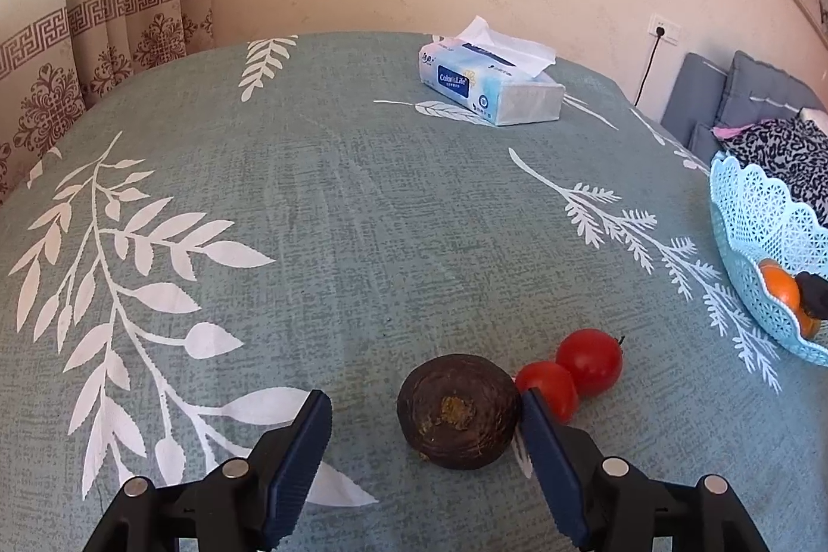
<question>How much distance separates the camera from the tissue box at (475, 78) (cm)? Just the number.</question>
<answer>27.4</answer>
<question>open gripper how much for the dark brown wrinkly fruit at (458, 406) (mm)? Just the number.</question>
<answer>40</answer>
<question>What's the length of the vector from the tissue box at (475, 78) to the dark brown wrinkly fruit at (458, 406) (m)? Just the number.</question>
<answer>0.279</answer>
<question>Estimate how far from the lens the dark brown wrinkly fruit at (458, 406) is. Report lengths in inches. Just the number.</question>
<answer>4.5</answer>
